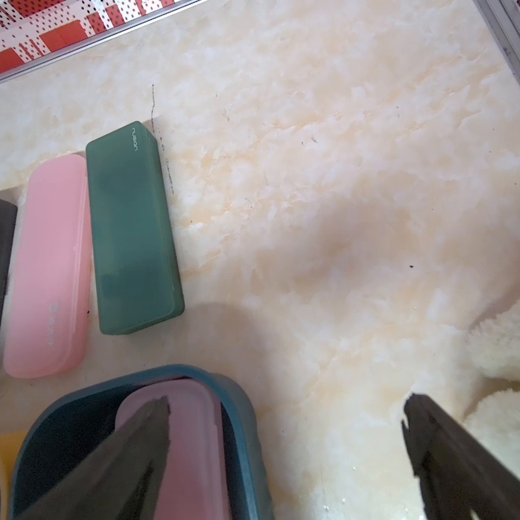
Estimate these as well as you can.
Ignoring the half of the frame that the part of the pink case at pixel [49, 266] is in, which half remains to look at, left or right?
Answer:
right
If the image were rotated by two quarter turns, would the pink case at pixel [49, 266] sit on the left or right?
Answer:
right
